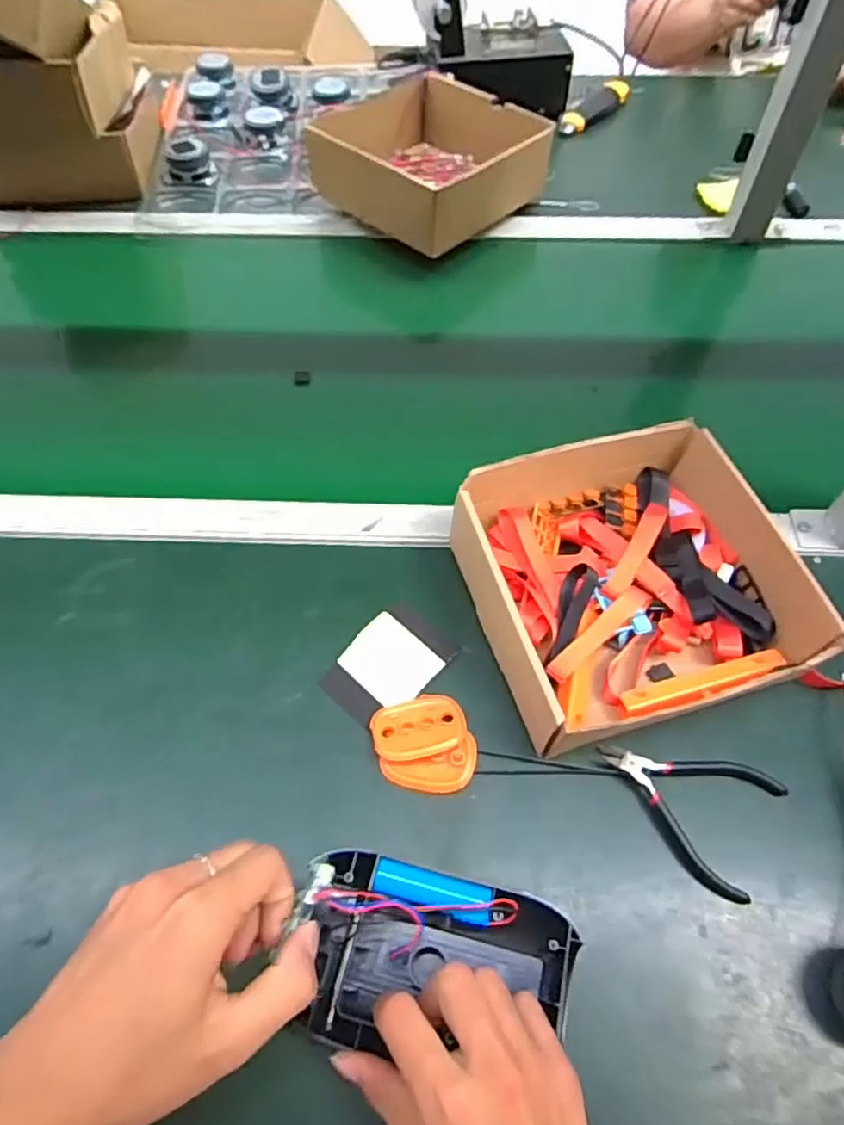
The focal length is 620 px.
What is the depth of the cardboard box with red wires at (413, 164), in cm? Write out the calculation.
Edge pixels: (304, 148), (553, 148)
True span across the line of sight ≈ 28.8 cm
Apparent span = 553 - 304 = 249 px
Depth = focal length * true span / apparent span = 620 * 28.8 / 249 = 71.7 cm
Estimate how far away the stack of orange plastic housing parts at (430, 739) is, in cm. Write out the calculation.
Edge pixels: (372, 745), (477, 745)
True span across the line of sight ≈ 7.1 cm
Apparent span = 477 - 372 = 105 px
Depth = focal length * true span / apparent span = 620 * 7.1 / 105 = 41.9 cm
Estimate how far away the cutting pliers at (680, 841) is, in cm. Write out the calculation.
Edge pixels: (603, 750), (748, 903)
True span across the line of sight ≈ 13.4 cm
Apparent span = sqrt((748 - 603)^2 + (903 - 750)^2) = 211 px
Depth = focal length * true span / apparent span = 620 * 13.4 / 211 = 39.4 cm
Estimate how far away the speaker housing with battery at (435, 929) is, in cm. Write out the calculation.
Edge pixels: (317, 951), (580, 950)
True span across the line of sight ≈ 14.7 cm
Apparent span = sqrt((580 - 317)^2 + (951 - 950)^2) = 263 px
Depth = focal length * true span / apparent span = 620 * 14.7 / 263 = 34.7 cm
